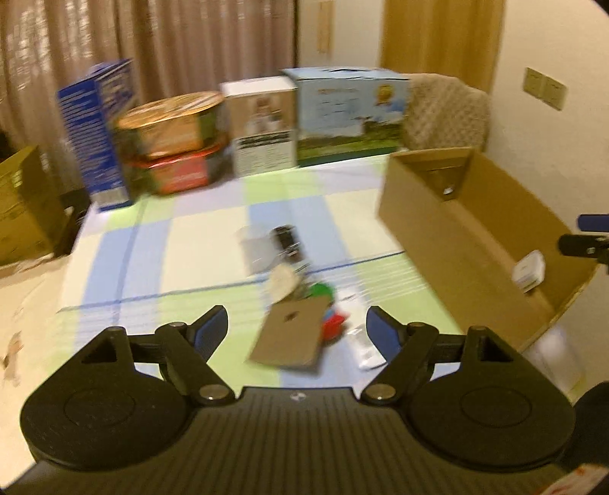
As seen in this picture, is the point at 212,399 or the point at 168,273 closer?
the point at 212,399

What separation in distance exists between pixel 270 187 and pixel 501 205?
1.487 feet

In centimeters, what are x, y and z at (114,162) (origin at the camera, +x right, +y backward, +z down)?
(-34.7, -44.2, -15.0)

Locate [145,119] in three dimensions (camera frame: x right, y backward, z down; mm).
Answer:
(-267, -414, -213)

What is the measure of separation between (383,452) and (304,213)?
474 millimetres

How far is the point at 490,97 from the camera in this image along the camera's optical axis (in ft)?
2.540

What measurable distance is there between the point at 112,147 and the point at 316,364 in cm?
49.4

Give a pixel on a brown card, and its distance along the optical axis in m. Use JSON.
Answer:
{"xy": [293, 334], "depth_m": 0.304}

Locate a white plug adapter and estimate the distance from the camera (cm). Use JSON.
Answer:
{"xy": [528, 270], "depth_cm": 34.6}

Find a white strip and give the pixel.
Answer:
[363,342]

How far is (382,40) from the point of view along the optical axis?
593mm

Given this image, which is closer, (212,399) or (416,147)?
(212,399)

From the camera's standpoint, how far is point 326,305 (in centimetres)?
32.1

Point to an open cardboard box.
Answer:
(467, 224)

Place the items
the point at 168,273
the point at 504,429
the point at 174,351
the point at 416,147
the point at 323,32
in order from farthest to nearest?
the point at 323,32
the point at 416,147
the point at 168,273
the point at 174,351
the point at 504,429

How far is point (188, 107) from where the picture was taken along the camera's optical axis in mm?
439

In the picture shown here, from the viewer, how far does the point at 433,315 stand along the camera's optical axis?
355mm

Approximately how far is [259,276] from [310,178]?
26.6 cm

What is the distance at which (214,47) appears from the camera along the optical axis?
3.682ft

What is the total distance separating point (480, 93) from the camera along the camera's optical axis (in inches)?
27.88

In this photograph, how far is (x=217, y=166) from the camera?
1.800 feet
